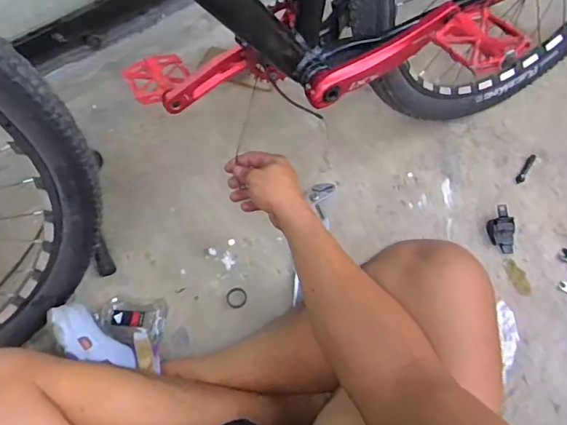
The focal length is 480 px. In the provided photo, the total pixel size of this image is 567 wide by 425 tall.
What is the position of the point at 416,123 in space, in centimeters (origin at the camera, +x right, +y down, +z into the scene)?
(26.4, -17.6, 94.7)

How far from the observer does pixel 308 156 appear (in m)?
0.963

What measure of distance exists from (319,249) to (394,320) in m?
0.127

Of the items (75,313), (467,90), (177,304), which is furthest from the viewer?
(467,90)

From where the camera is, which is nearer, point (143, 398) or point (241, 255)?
point (143, 398)

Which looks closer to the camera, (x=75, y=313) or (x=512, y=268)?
(x=75, y=313)

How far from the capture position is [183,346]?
31.07 inches

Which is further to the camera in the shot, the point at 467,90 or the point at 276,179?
the point at 467,90

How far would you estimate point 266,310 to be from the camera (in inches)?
32.06

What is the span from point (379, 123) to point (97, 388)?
0.686 m

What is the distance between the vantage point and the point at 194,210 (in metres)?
0.896

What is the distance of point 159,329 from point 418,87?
1.925 feet

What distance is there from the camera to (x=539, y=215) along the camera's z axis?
88.9 cm

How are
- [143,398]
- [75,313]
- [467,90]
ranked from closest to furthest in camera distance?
[143,398], [75,313], [467,90]

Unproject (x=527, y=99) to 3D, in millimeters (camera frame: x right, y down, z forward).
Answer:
(529, -246, 1029)

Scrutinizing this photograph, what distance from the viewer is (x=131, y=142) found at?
3.339 feet

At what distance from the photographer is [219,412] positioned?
0.625 m

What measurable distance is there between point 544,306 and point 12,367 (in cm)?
78.6

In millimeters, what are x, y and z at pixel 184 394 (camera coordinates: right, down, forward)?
(-127, 235, 627)

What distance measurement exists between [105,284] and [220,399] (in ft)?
1.073

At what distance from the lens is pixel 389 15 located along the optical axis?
0.644 metres

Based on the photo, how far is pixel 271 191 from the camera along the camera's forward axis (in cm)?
63.0

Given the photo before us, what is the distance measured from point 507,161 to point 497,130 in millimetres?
72
